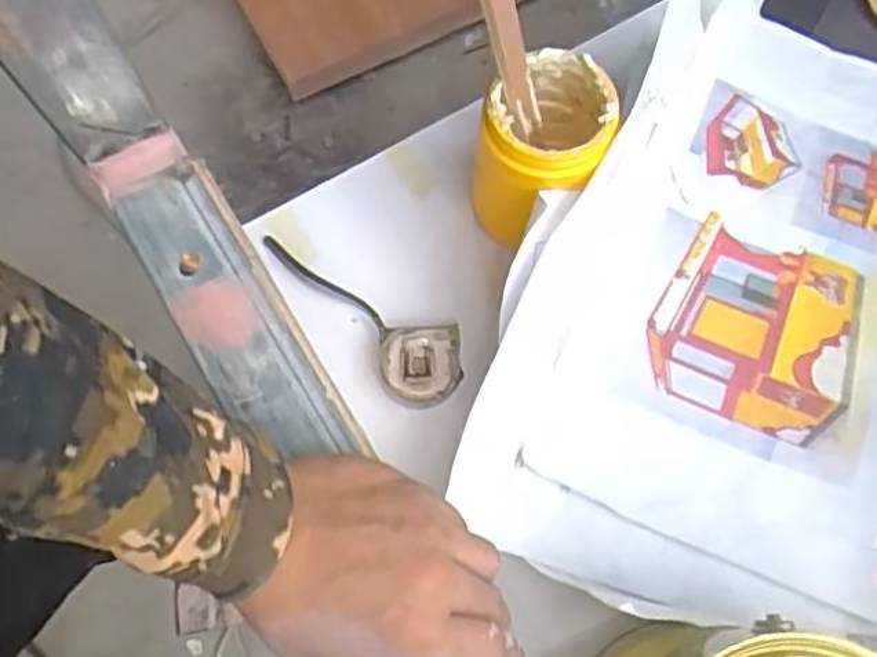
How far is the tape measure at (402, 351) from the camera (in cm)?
63.9
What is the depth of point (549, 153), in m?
0.57
